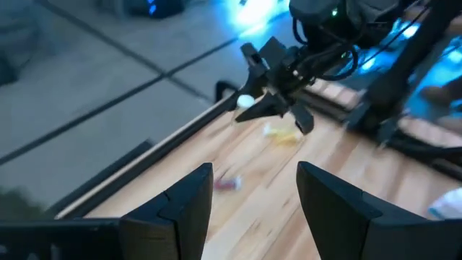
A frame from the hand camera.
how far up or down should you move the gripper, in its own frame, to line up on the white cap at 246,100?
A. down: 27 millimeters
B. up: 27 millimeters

A.

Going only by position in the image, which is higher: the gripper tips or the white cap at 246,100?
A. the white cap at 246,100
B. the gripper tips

A.

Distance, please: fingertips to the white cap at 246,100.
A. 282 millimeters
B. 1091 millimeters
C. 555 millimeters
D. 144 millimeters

A.

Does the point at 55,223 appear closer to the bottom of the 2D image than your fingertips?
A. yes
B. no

A.

